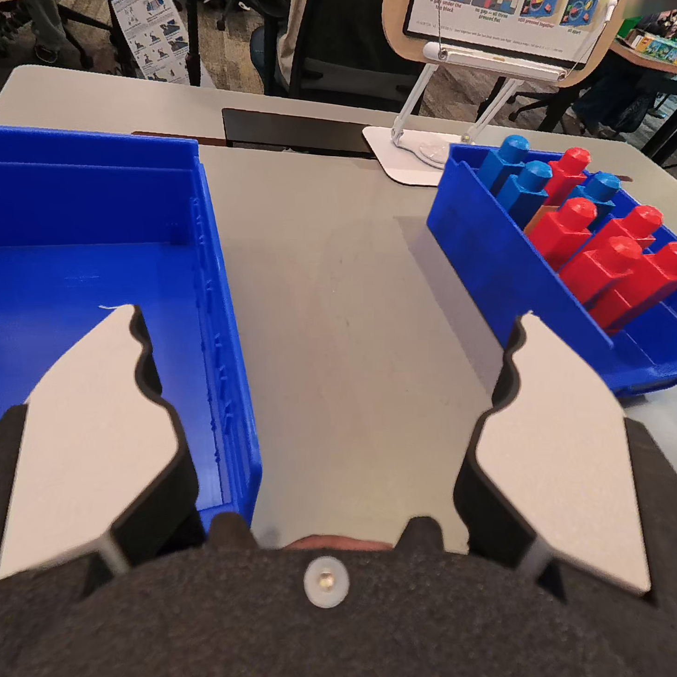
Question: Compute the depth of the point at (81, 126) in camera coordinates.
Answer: Roughly 446mm.

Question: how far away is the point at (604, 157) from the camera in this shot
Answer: 796mm or so.

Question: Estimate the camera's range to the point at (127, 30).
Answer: Roughly 1391mm.

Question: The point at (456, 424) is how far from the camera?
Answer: It's about 325mm away.

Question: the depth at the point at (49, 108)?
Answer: Approximately 454mm.

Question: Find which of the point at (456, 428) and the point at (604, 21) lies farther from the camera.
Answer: The point at (604, 21) is the farther one.

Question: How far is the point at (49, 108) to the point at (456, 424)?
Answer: That's roughly 606mm.

